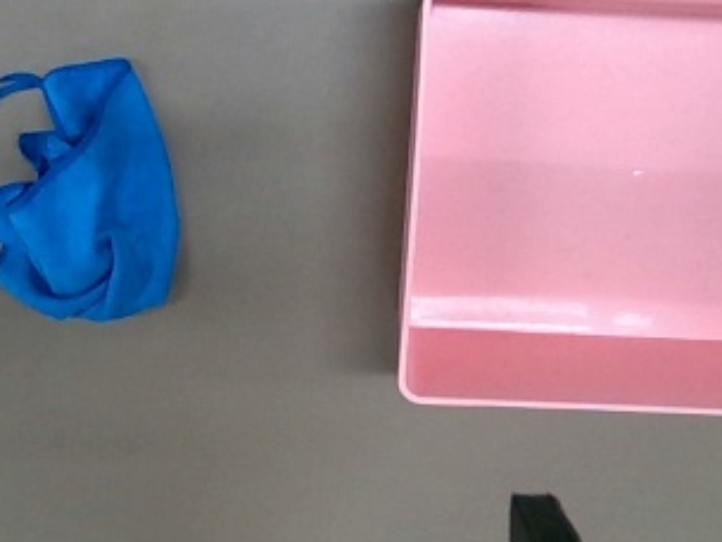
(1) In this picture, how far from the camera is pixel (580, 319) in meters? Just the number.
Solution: 0.64
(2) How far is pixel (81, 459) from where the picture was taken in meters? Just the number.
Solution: 0.66
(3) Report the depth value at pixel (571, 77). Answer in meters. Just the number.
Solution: 0.59
